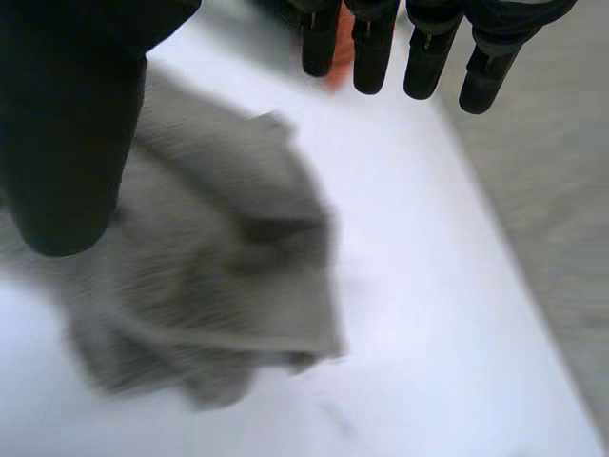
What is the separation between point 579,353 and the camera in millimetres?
592

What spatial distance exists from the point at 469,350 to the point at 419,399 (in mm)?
127

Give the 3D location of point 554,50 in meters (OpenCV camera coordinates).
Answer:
(0.446, -0.307, 0.653)

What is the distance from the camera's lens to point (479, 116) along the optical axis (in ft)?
2.456

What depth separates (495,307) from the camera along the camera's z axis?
21.85 inches

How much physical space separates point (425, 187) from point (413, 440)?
1.263ft

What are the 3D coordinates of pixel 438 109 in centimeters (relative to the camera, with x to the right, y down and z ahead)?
(29.1, -24.5, 79.3)

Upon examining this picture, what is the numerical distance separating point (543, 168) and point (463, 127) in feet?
0.597

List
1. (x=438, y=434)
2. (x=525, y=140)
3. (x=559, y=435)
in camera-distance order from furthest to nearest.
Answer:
(x=525, y=140), (x=559, y=435), (x=438, y=434)

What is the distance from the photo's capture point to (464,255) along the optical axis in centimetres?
57.6

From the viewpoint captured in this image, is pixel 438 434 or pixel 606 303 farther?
pixel 606 303

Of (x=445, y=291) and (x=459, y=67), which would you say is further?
(x=459, y=67)

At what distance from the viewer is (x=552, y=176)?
2.104ft

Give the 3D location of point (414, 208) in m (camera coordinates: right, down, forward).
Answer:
(0.167, -0.024, 0.553)

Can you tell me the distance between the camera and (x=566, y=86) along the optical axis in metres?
0.635

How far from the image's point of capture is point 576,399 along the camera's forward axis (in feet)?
1.861

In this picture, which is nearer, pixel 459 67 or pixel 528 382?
pixel 528 382

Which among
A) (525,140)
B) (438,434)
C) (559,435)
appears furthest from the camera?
(525,140)

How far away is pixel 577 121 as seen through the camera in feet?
2.030

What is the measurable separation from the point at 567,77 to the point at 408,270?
1.560 ft

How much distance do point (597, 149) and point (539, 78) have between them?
0.547 feet

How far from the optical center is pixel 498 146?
71.7 centimetres

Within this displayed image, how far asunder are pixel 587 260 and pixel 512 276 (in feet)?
0.363
